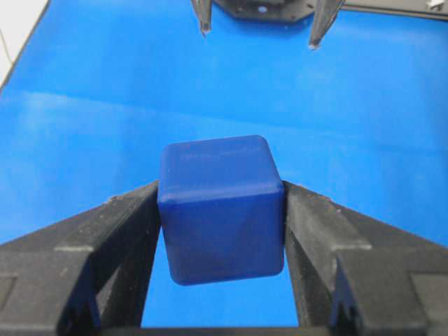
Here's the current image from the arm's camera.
true width of the blue block: 4 centimeters
the blue cloth/the blue block closer to camera: the blue block
